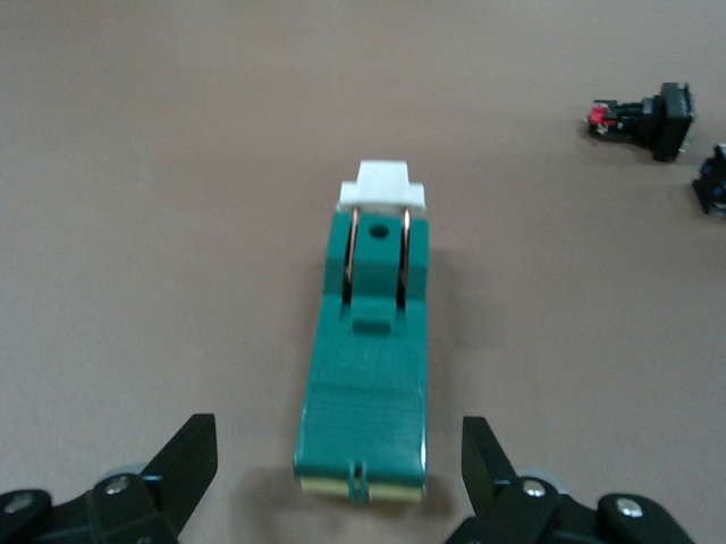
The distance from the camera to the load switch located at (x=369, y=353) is 16.4 centimeters.
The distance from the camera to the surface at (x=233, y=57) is 38.8 centimeters.
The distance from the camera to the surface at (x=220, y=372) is 19.0 centimeters.
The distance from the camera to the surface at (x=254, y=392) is 18.4 centimeters.
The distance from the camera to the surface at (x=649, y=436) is 17.6 centimeters.
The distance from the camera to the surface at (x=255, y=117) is 32.5 centimeters.
